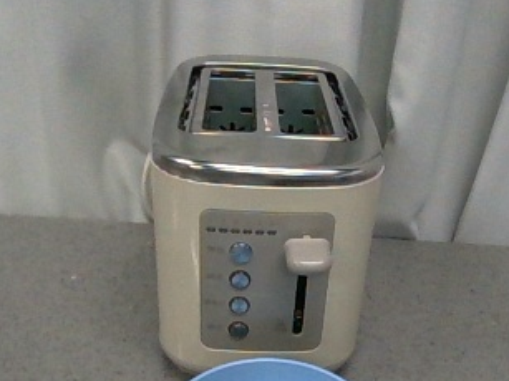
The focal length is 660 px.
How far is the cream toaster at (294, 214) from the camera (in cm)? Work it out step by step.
Physical size ≈ 14.4 cm
Edges: (153, 214), (373, 214)
Size in pixels = 373 - 153 = 220 px
Depth = focal length · physical size / size in pixels = 660 · 14.4 / 220 = 43.2 cm
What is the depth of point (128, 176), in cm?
68.7
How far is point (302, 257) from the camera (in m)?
0.403
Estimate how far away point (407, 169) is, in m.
0.652
